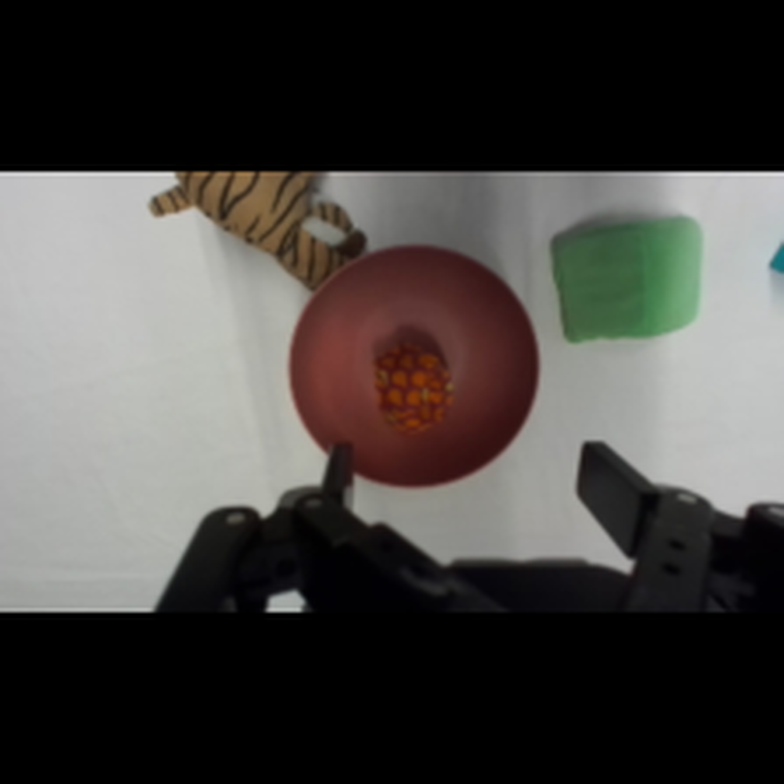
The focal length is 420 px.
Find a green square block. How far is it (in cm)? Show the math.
Position in the image: (628, 274)
Edge pixels: (625, 222), (631, 337)
Apparent span = sqrt((631 - 625)^2 + (337 - 222)^2) = 115 px
Real span: about 7.7 cm
Depth = focal length * real span / apparent span = 420 * 7.7 / 115 = 28.1 cm
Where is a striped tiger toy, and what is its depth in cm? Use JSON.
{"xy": [260, 215], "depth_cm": 26.3}
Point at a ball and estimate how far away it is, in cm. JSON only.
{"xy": [411, 383], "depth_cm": 31.0}
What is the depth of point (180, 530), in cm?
40.3
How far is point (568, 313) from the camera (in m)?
0.320
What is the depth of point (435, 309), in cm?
33.5
